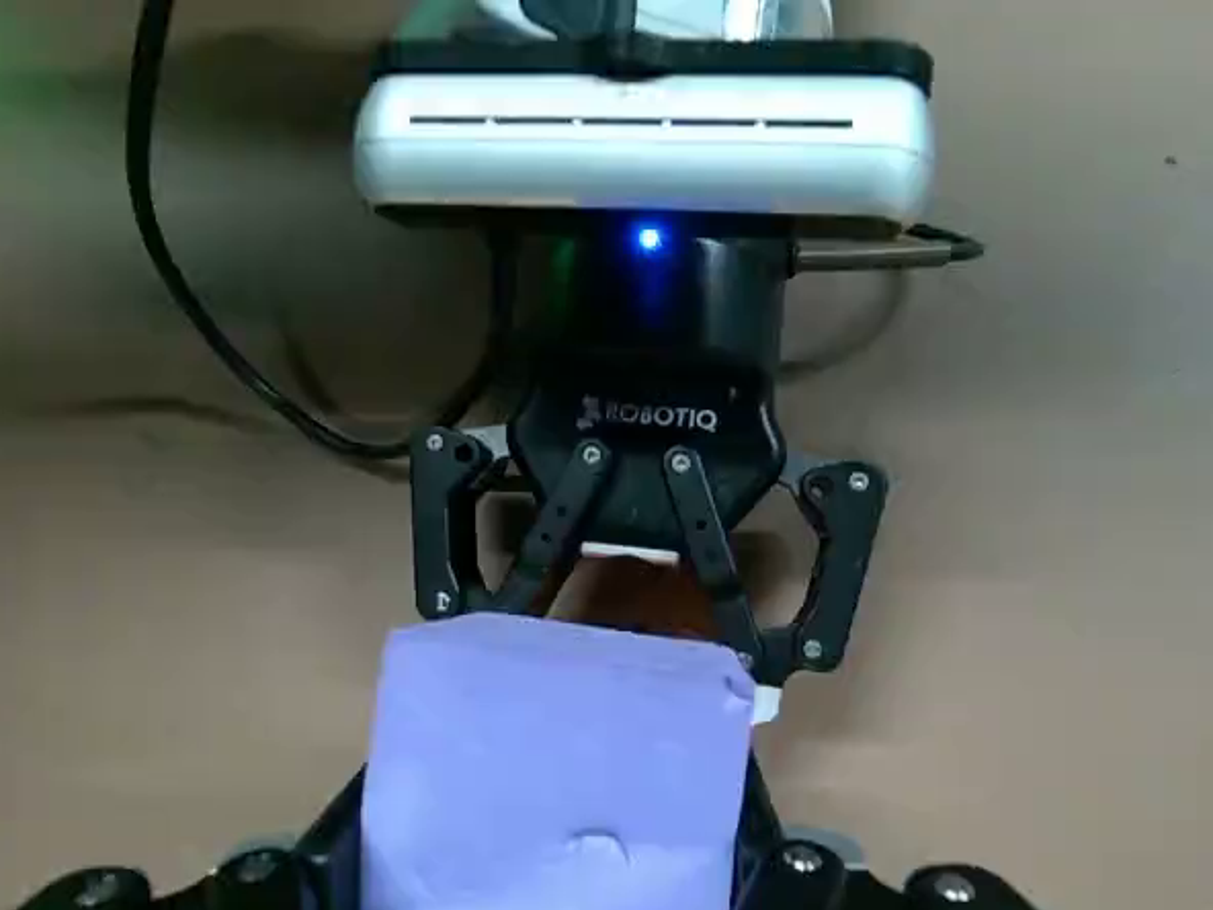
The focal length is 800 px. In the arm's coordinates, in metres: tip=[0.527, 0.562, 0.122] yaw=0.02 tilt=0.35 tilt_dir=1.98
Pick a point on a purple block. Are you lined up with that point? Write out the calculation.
Purple block: at (554, 779)
Spot straight below the gripper: (565, 773)
Offset right in the image ≈ 0.005 m
Offset up in the image ≈ 0.004 m
Image right, in the arm's axes = (cos(yaw), sin(yaw)) = (cos(0.02), sin(0.02)) = (1.000, 0.020)
Image up, in the arm's axes = (-sin(yaw), cos(yaw)) = (-0.020, 1.000)
Move = offset right · image right + offset up · image up = 0.005 · (1.000, 0.020) + 0.004 · (-0.020, 1.000) = (0.005, 0.004) m
Goal = tip + move = (0.527, 0.562) + (0.005, 0.004) = (0.532, 0.566) m
Length of the move = √(0.005² + 0.004²) = 0.006 m
Lined up (within 0.02 m)? 0.006 < 0.02, so yes
